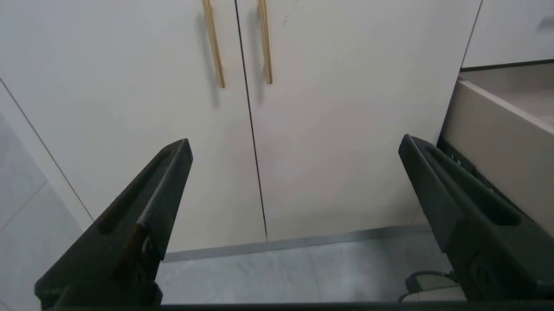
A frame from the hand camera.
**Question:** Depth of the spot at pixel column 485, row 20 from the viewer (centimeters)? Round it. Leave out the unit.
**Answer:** 50

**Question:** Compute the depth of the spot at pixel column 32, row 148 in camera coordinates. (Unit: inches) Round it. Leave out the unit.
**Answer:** 21

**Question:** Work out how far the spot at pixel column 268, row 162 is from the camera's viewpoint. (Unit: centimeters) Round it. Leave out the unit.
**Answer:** 63

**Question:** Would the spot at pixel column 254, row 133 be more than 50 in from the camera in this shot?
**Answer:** No.

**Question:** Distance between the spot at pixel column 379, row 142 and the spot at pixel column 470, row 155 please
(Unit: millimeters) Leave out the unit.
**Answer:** 180

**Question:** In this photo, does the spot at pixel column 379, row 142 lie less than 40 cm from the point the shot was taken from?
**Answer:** No.

